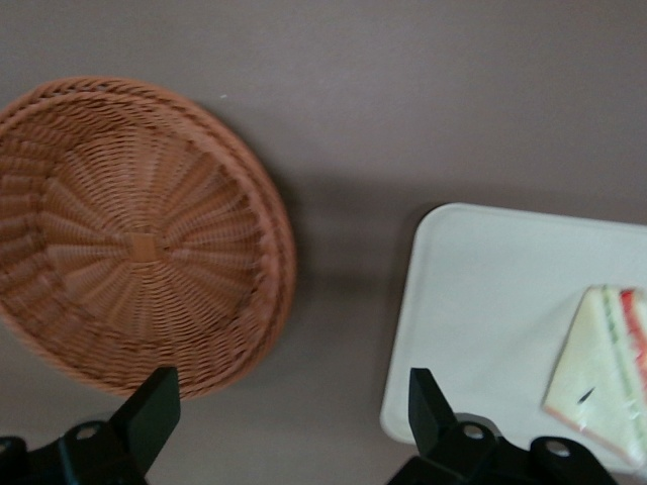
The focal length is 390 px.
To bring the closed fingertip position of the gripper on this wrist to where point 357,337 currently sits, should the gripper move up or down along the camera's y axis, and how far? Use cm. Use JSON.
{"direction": "down", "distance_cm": 4.1}

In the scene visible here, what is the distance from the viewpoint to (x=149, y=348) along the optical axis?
1.334ft

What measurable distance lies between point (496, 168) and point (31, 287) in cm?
45.3

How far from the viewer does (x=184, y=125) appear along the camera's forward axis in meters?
0.31

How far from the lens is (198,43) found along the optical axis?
332mm

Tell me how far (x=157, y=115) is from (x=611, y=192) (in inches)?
15.54

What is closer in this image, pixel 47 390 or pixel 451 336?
pixel 451 336

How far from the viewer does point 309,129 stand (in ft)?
1.14

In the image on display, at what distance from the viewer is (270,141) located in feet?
1.16

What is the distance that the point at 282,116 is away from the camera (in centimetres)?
34.5

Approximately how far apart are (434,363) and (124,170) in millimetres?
355

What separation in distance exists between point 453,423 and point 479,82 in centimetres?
30.2

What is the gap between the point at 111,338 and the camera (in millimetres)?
406

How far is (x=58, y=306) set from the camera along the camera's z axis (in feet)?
1.29

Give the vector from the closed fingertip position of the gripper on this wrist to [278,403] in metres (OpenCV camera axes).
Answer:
(-0.041, 0.122, 0.274)

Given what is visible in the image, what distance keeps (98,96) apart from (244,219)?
0.481ft

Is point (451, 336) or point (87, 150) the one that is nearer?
point (87, 150)

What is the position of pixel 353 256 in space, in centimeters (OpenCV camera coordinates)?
(2.6, 0.8, 38.0)

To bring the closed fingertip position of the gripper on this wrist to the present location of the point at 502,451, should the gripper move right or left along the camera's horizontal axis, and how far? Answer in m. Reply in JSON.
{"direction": "right", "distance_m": 0.058}

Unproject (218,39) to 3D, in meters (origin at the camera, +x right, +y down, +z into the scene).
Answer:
(-0.091, -0.176, 0.330)

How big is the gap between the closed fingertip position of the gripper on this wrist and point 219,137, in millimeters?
203

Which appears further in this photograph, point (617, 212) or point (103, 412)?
point (103, 412)

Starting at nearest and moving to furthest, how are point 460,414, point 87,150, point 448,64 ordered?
point 448,64, point 87,150, point 460,414

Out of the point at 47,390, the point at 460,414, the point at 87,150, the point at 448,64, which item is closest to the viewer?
the point at 448,64

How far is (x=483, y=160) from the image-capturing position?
1.134 feet

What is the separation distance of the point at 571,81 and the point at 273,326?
32.6 cm

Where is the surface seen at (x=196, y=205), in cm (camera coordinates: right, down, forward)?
(-11.9, -3.9, 35.8)
